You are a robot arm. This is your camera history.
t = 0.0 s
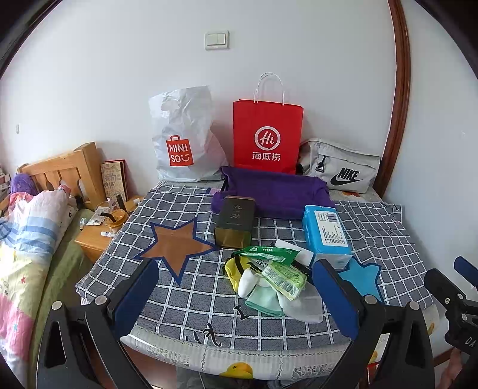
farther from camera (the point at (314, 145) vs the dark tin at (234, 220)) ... The point at (314, 145).
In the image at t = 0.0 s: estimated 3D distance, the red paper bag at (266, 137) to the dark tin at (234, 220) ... 13.1 in.
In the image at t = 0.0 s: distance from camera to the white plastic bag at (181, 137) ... 19.7 in.
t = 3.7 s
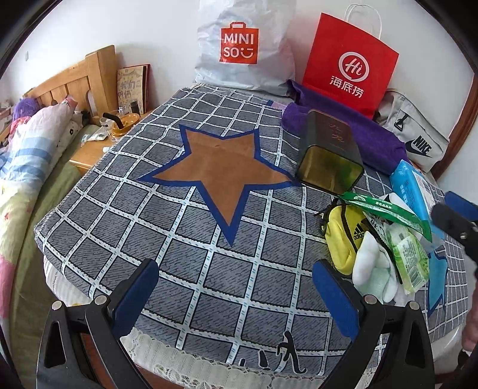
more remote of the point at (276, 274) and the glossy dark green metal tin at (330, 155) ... The glossy dark green metal tin at (330, 155).
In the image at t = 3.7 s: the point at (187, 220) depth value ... 7.0 in.
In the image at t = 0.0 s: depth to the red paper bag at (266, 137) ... 22.4 in.
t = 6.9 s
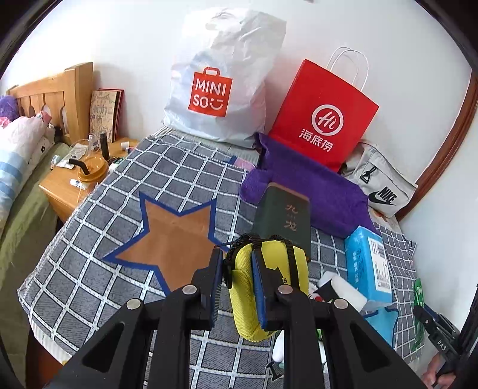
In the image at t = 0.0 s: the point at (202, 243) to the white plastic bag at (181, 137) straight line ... 12.4 in.
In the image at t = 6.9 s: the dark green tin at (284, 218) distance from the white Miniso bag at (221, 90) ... 10.5 in.
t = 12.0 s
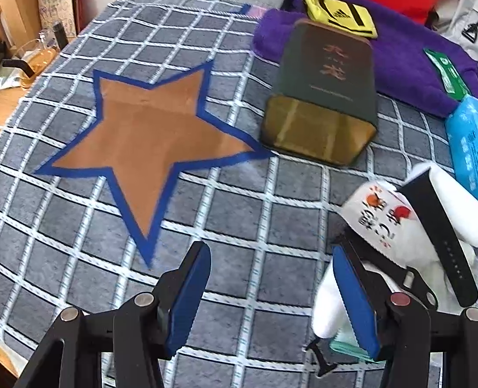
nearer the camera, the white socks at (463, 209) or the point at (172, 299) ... The point at (172, 299).
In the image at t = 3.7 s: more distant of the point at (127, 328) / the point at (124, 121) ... The point at (124, 121).
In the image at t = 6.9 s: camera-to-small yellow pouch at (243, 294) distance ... 4.2 in.
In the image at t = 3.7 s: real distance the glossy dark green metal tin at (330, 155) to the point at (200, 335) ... 8.7 in.
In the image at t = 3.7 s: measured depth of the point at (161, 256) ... 6.1 in.
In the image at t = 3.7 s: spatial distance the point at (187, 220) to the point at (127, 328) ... 4.9 in.
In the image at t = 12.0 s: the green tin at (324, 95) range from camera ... 6.3 in.
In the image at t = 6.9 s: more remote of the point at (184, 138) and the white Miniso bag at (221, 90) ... The point at (184, 138).
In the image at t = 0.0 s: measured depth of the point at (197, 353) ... 8.8 in.
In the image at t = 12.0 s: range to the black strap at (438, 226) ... 6.1 in.
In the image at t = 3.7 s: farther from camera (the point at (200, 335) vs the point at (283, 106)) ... The point at (283, 106).
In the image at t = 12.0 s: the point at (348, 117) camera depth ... 6.2 in.
